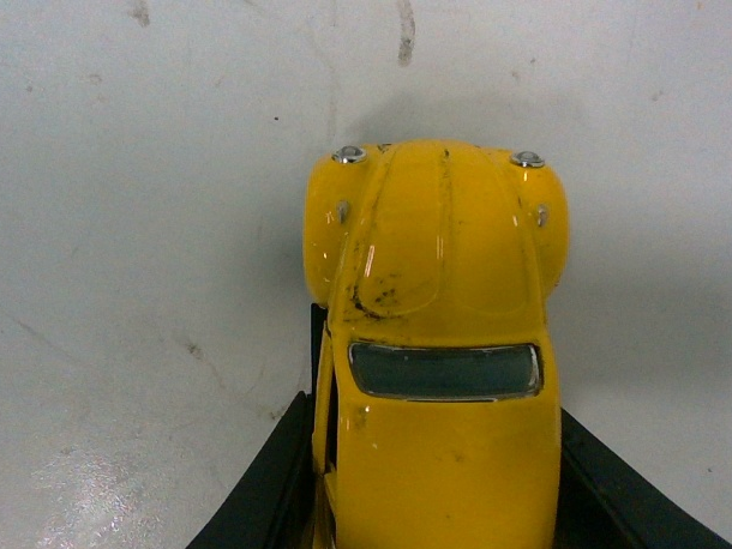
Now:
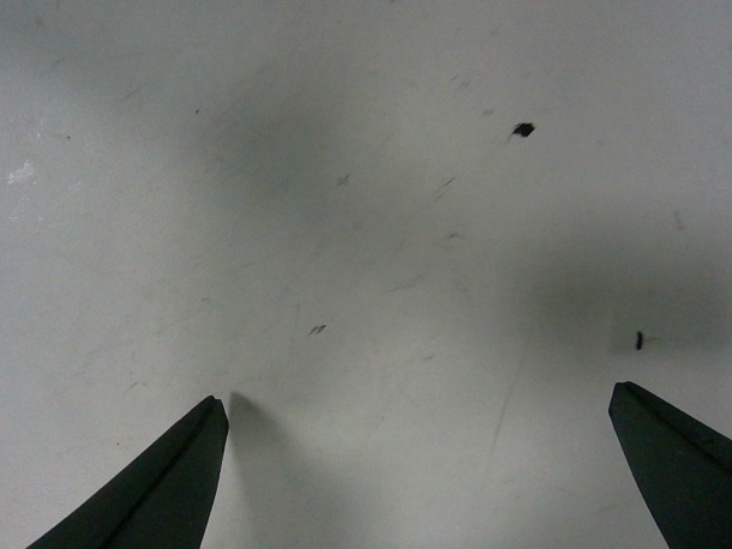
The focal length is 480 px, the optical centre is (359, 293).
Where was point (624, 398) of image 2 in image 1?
on the gripper
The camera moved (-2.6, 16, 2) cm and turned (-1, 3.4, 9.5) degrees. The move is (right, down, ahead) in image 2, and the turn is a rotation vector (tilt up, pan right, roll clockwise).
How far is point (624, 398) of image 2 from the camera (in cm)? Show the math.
Match in image 1: it moves with the camera, so can't triangulate
Estimated depth ≈ 9.5 cm
